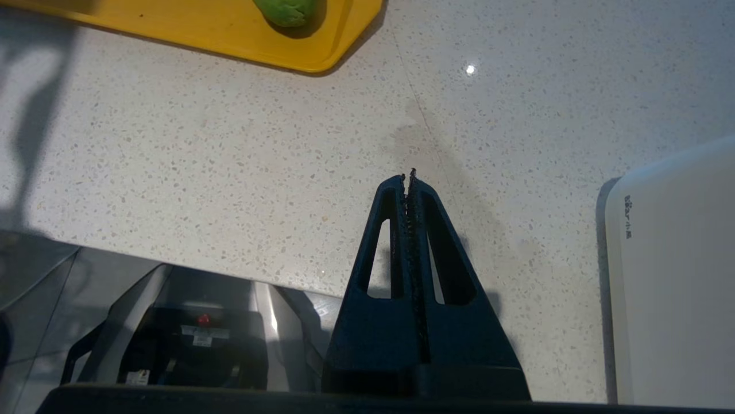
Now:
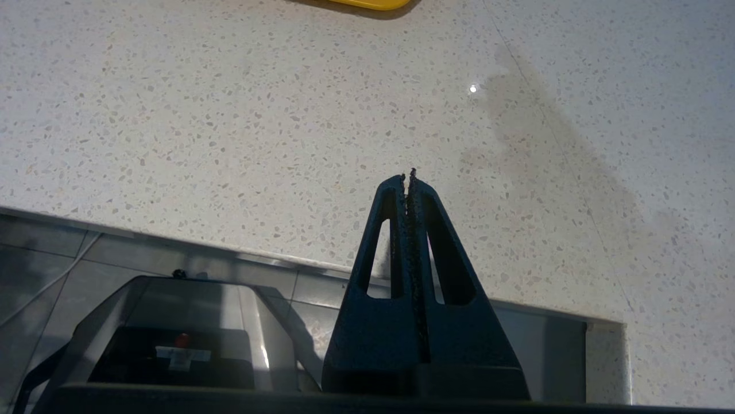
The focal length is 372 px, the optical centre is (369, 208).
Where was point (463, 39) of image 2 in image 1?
[381, 94]
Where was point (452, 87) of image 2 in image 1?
[367, 136]
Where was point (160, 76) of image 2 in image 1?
[135, 129]
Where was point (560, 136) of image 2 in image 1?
[451, 177]
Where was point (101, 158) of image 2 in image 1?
[92, 197]
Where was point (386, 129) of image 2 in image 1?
[311, 173]
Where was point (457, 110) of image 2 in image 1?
[369, 156]
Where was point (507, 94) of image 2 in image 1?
[412, 142]
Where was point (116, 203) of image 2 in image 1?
[104, 232]
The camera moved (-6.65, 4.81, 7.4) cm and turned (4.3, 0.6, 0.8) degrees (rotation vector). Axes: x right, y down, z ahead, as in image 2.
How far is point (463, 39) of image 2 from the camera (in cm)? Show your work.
Match in image 1: (381, 94)
Lens distortion: small
Corrected for the turn = (381, 94) rotated by (-4.3, -0.6, -0.8) degrees = (376, 124)
Parallax in x = 376 - 463 = -87 px
Pixels from centre = 376 - 369 = 7 px
Depth = (focal length * move right - pixels from centre * move ahead) / parallax = (372 * (-6.65) - 7 * 7.4) / (-87) = (-2473.8 - 51.8) / (-87) = -2525.6 / (-87) = 29.0 cm
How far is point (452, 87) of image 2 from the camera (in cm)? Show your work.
Match in image 1: (367, 136)
Lens distortion: small
Corrected for the turn = (367, 136) rotated by (-4.3, -0.6, -0.8) degrees = (362, 165)
Parallax in x = 362 - 452 = -90 px
Pixels from centre = 362 - 369 = -7 px
Depth = (focal length * move right - pixels from centre * move ahead) / parallax = (372 * (-6.65) - (-7) * 7.4) / (-90) = (-2473.8 - (-51.8)) / (-90) = -2422 / (-90) = 26.9 cm
